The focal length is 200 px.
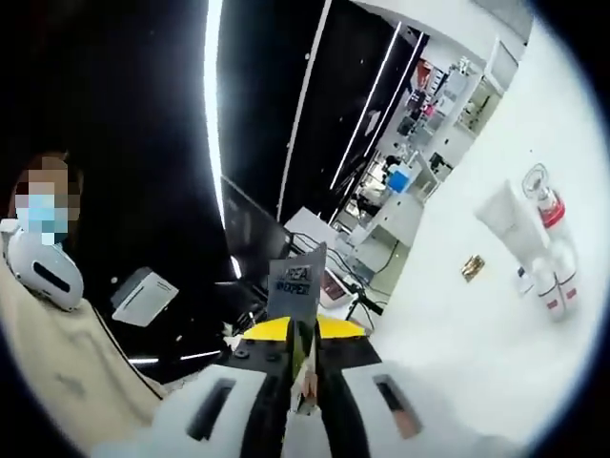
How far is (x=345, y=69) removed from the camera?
2.718 m

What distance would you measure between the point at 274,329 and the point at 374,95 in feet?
18.190

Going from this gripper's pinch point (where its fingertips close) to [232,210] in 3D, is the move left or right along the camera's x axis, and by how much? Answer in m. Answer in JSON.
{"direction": "left", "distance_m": 0.298}

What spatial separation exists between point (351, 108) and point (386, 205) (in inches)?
93.81

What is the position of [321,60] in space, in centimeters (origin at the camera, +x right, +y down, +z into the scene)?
(28.4, -251.5, 220.6)

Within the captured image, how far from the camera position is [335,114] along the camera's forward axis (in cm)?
361.2

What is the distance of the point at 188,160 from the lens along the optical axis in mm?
1821

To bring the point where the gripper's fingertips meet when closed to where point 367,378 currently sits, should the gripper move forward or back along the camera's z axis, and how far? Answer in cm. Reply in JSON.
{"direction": "back", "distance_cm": 7.3}

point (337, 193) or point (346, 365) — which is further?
point (337, 193)

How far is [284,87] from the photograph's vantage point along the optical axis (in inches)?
86.36

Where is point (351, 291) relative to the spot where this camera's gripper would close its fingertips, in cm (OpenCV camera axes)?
(17.0, 17.8, 58.2)

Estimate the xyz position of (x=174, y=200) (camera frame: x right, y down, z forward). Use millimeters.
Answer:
(-1496, -330, 1995)

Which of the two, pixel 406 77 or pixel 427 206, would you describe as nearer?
pixel 427 206

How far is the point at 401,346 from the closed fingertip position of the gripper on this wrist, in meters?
0.447

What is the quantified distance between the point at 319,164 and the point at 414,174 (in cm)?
256.7

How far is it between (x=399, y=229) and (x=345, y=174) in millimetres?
3167

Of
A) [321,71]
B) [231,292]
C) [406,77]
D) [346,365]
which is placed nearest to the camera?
[346,365]

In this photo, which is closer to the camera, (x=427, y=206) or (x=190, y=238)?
(x=427, y=206)

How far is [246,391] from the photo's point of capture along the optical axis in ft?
0.162

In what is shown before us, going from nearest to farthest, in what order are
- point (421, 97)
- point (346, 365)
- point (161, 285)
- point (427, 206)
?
point (346, 365)
point (427, 206)
point (161, 285)
point (421, 97)

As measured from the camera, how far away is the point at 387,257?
145.03 inches

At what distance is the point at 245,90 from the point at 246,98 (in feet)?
0.399

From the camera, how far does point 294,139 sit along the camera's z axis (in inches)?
121.90

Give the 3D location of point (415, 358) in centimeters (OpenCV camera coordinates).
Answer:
(24.8, 28.5, 32.3)

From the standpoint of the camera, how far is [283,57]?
5.812 feet

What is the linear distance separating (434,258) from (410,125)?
15.793 ft

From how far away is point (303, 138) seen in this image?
11.270 ft
